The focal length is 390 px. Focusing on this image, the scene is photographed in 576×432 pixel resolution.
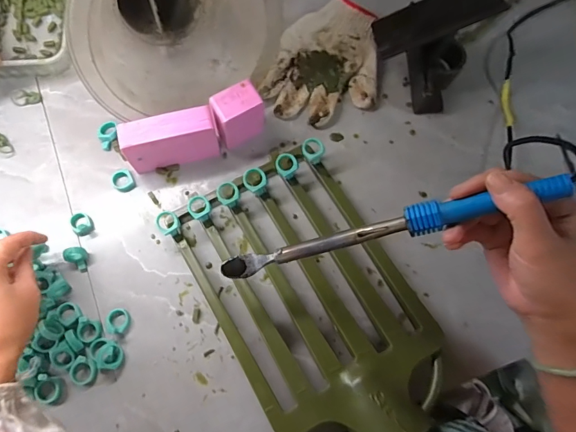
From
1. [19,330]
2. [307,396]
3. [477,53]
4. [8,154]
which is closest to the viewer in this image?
[19,330]

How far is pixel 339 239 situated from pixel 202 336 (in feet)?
0.66

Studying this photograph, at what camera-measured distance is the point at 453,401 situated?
57.0 centimetres

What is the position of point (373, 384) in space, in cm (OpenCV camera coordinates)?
(8.3, 16.7, 38.8)

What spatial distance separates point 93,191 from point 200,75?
200 millimetres

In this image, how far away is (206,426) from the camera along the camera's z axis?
404mm

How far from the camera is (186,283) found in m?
0.45

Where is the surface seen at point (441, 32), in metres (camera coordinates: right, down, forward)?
(0.182, -0.220, 0.508)

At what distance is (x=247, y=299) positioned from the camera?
425 mm

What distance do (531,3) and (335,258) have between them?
52.8 centimetres

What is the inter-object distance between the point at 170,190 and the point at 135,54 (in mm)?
166

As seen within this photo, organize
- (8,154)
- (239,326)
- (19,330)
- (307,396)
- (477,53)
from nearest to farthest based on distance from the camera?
1. (19,330)
2. (307,396)
3. (239,326)
4. (8,154)
5. (477,53)

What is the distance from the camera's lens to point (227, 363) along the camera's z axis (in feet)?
1.40

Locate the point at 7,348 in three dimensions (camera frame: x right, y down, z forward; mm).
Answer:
(-240, 113, 310)

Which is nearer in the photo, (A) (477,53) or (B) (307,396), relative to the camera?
(B) (307,396)

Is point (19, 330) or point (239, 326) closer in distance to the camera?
point (19, 330)

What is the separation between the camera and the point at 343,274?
45.9 cm

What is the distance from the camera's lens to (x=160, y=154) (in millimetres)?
462

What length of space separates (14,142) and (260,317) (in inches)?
15.47

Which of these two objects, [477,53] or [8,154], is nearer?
[8,154]

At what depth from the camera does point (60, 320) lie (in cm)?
42.0

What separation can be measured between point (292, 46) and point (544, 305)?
1.418ft

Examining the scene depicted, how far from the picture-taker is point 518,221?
0.961 feet
